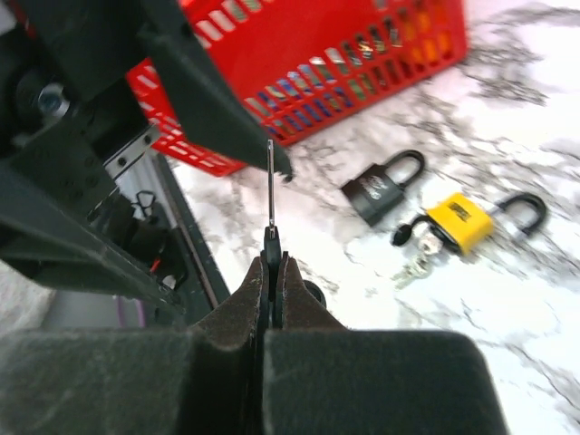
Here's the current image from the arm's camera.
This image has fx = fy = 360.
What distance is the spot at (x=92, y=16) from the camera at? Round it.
Roughly 6 in from the viewpoint.

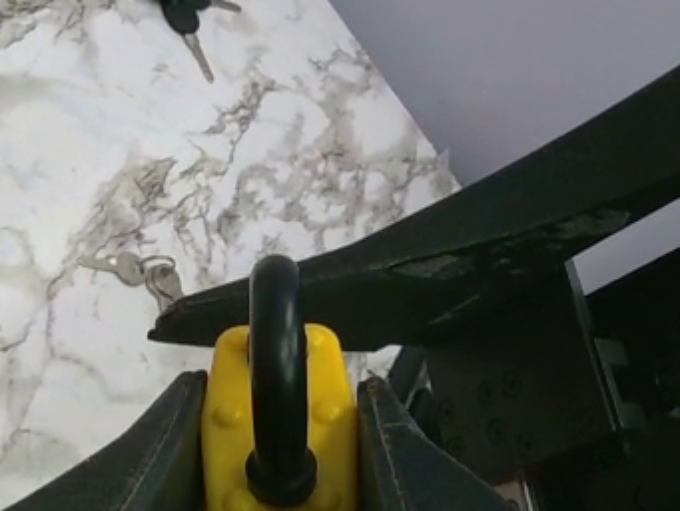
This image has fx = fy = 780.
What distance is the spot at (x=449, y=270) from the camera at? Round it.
Roughly 7 in from the viewpoint.

